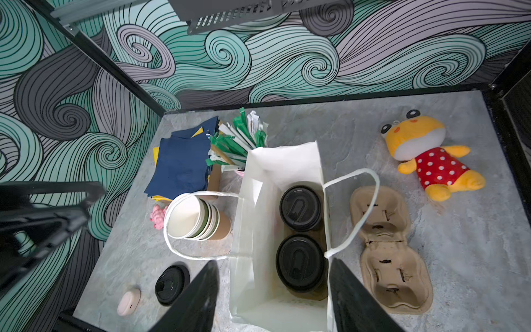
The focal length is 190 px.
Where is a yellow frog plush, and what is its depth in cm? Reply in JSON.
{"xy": [413, 137], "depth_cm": 41.8}
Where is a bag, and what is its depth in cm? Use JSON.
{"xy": [262, 305], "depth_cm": 27.8}
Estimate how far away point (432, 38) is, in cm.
45.7
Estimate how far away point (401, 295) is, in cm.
34.4
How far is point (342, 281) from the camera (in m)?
0.081
